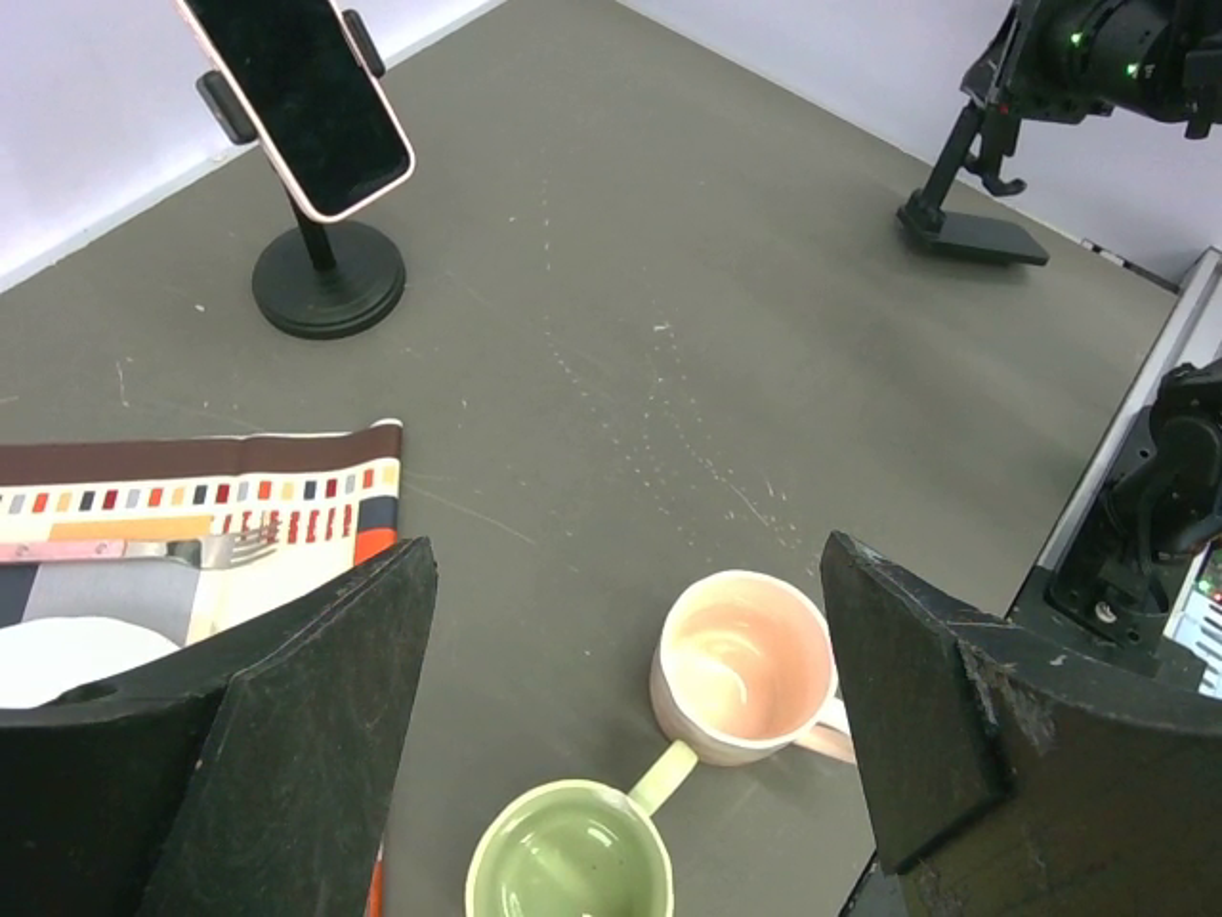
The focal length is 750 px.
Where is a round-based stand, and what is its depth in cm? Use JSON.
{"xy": [329, 297], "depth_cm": 54.8}
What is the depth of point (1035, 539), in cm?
50.6
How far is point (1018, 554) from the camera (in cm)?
50.0
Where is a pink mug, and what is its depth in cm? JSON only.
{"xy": [745, 669], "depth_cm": 44.2}
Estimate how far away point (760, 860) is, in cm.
39.9
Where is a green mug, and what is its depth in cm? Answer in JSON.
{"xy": [569, 870], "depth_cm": 38.3}
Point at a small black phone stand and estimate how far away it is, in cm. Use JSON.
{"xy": [982, 235], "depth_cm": 62.1}
